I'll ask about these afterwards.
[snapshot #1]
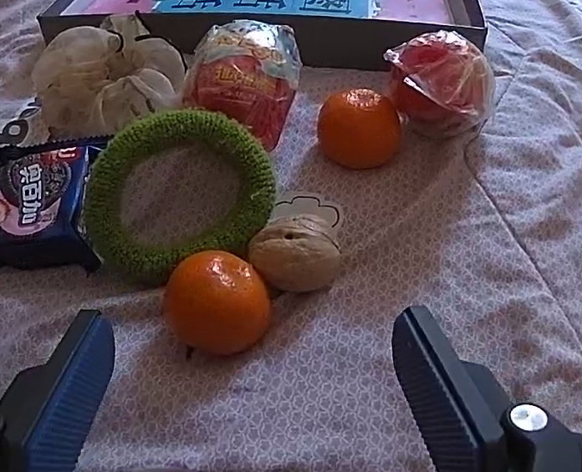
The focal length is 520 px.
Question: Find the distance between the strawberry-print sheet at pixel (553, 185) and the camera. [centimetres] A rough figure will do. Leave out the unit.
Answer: 23

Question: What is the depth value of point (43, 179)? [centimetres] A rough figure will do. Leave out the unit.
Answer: 21

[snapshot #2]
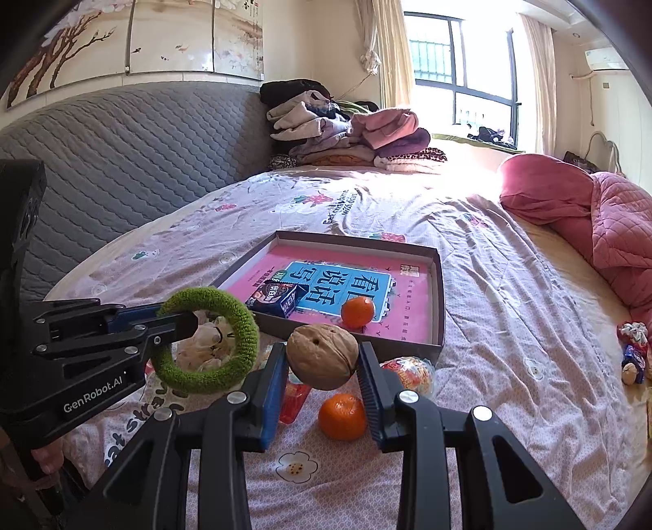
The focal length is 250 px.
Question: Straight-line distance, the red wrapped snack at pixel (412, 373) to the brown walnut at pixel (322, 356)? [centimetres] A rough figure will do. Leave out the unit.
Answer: 10

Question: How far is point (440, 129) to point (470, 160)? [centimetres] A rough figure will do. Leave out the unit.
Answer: 55

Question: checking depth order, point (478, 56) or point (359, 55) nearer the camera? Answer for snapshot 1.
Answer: point (478, 56)

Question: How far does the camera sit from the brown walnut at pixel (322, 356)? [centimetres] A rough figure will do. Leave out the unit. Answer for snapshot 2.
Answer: 10

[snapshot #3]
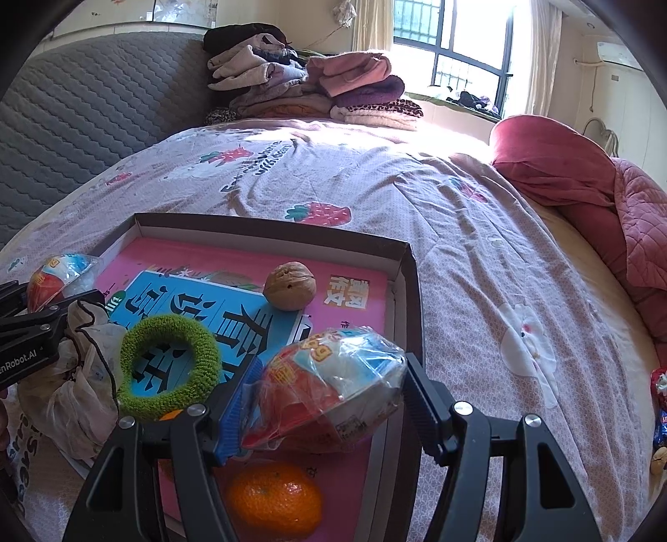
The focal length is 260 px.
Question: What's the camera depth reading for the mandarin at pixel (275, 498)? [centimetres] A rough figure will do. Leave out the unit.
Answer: 7

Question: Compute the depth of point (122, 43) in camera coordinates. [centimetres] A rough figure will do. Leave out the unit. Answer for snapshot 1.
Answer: 25

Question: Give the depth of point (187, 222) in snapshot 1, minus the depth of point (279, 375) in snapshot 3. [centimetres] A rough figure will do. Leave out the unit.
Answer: 13

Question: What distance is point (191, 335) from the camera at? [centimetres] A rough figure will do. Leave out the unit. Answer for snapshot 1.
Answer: 17

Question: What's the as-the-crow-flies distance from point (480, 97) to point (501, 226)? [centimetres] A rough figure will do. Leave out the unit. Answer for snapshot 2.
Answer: 322

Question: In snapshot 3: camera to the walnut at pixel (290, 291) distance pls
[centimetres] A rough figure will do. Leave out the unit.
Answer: 16

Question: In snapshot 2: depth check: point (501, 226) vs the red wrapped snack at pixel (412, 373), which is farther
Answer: point (501, 226)

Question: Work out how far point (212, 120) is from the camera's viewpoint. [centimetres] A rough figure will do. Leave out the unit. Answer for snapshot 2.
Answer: 89

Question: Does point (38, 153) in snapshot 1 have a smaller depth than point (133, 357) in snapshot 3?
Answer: No

